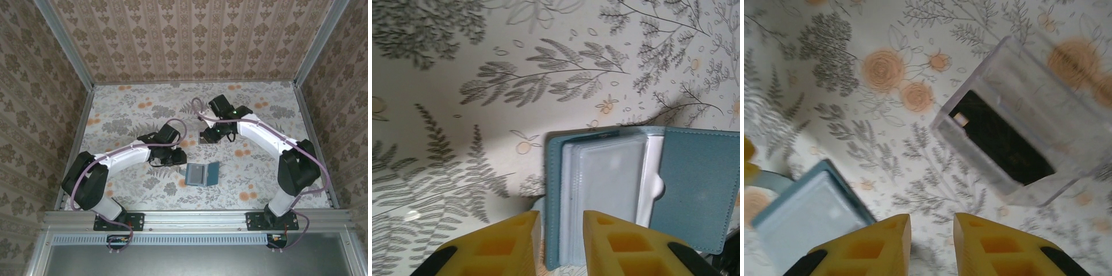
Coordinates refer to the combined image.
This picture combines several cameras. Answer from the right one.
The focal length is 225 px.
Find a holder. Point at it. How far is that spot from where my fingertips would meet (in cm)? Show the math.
Where the fingertips would meet: at (932, 223), depth: about 9.3 cm
Holder: at (813, 212), depth: about 21.1 cm
Forward = object depth - fingertip depth = 21.1 - 9.3 = 11.8 cm
Right of the fingertips: about -11.2 cm
Down from the fingertips: about 3.5 cm
Distance = sqrt(forward^2 + right^2 + down^2) = sqrt(11.8^2 + (-11.2)^2 + 3.5^2) = 16.6 cm
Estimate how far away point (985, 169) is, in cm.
20.8
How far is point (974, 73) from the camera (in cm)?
20.6
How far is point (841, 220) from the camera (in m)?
0.208
